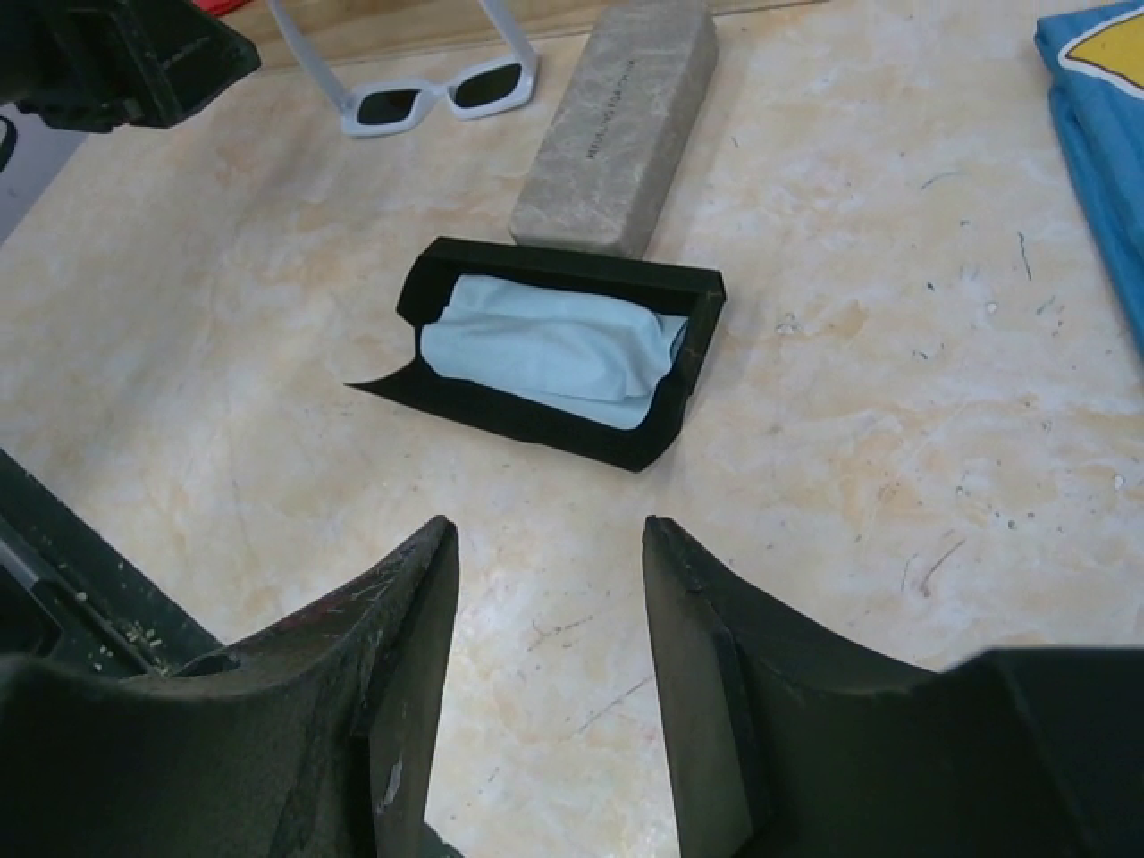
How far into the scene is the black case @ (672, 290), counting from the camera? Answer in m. 0.31 metres
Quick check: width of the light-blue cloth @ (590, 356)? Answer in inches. 2 inches
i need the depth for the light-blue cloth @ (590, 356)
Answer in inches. 13 inches
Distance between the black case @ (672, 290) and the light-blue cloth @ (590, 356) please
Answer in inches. 2 inches
